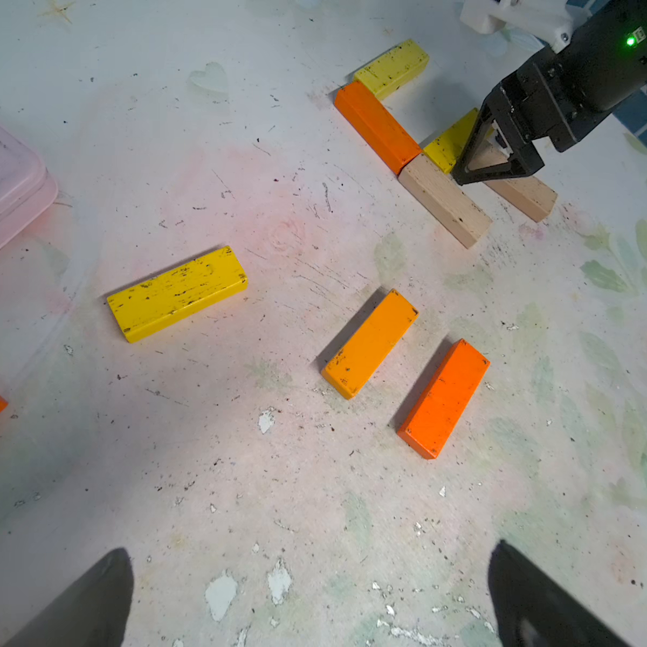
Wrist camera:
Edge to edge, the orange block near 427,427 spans 32 millimetres.
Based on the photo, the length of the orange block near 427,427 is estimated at 89 millimetres.
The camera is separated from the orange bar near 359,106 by 320 millimetres.
